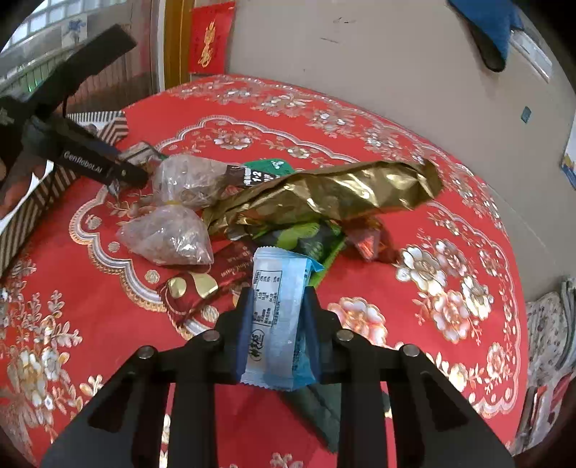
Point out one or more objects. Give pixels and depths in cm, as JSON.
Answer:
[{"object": "long gold foil bag", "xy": [323, 196], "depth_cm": 13.6}, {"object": "pale blue packet", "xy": [278, 317], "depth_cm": 10.7}]

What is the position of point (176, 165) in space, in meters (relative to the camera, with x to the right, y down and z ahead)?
(-0.084, -0.060, 0.166)

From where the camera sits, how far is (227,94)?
38.5 centimetres

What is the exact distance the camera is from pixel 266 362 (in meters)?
0.10

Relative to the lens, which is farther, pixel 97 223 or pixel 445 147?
pixel 445 147

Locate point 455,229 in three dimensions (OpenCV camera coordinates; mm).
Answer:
(250, -9, 234)

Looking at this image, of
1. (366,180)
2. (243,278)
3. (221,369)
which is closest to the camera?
(221,369)

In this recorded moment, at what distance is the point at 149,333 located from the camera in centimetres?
11.8

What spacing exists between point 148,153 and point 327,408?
0.26 metres

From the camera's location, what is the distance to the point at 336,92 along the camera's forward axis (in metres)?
0.47

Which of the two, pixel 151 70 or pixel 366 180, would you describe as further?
pixel 151 70

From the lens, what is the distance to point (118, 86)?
1.362 feet

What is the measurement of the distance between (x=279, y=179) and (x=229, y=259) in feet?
0.21

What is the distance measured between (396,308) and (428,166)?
0.11 metres

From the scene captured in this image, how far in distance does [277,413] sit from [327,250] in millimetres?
113

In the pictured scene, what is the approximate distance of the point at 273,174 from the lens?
0.19 metres

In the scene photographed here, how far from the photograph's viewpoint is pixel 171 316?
0.12 meters

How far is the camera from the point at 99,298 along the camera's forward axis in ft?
0.40
